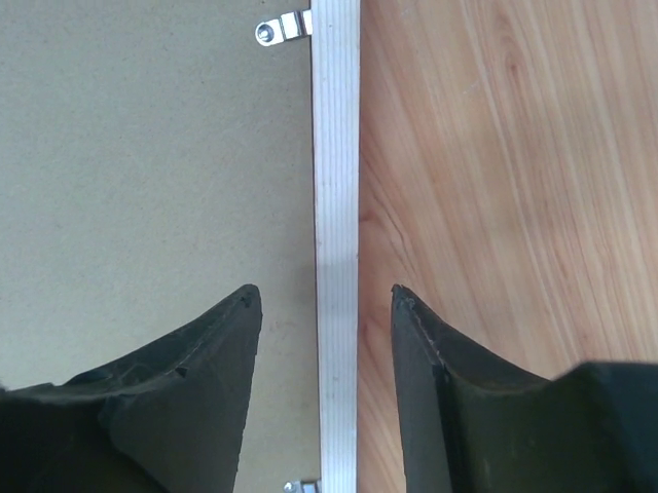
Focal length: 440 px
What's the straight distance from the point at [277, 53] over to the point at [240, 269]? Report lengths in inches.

3.4 in

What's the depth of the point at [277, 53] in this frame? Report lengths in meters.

0.158 m

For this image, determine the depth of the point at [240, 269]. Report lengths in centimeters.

18.4 cm

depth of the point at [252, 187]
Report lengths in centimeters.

17.3 cm

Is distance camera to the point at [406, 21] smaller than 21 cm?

Yes

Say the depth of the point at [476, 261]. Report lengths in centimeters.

17.7 cm

